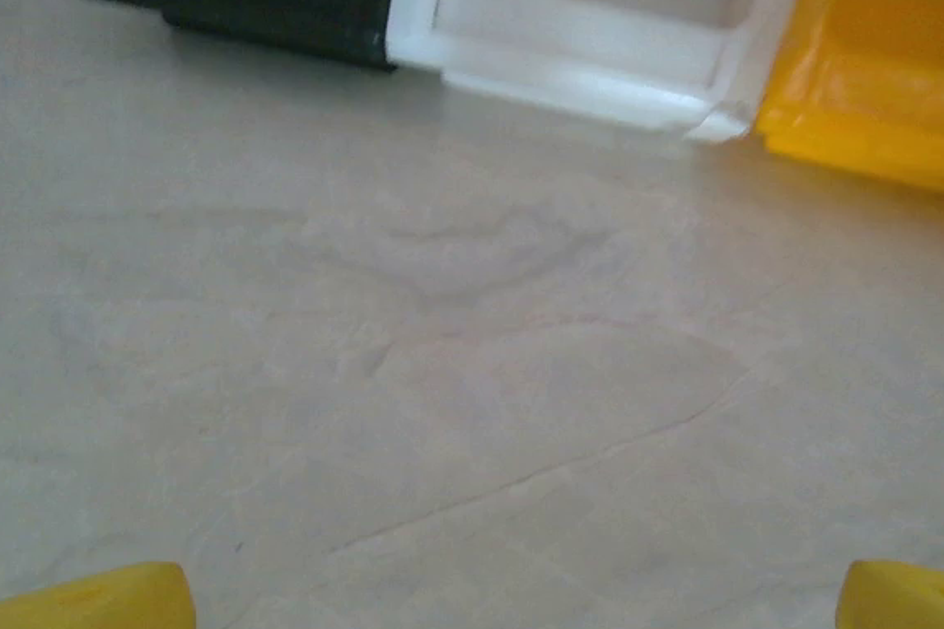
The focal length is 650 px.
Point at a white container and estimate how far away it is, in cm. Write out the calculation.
Position in the image: (653, 41)
Edge pixels: (387, 48), (775, 48)
Size in the image = 775 - 387 = 388 px
True size: about 12.3 cm
Distance from the camera = focal length * true size / size in the image = 650 * 12.3 / 388 = 20.6 cm
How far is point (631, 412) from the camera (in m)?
0.17
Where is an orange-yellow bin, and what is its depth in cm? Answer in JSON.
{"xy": [908, 78], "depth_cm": 18.3}
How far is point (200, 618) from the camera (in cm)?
13.8
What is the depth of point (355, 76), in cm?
25.3
